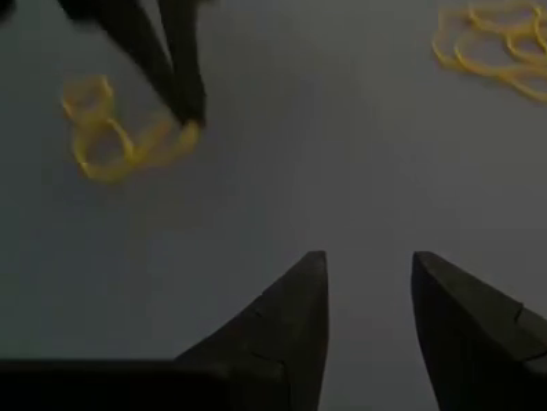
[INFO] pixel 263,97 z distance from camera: 29.4cm
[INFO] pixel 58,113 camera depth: 28.7cm
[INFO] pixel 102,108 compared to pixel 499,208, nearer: pixel 499,208
